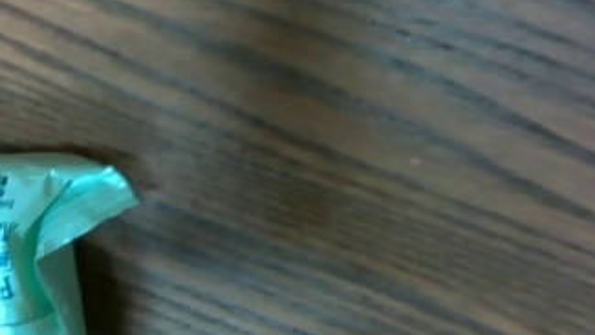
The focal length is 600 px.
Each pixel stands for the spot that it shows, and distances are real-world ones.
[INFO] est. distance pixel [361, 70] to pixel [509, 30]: 1.0 in
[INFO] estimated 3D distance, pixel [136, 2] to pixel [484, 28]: 2.5 in
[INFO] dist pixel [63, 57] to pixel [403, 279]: 3.2 in
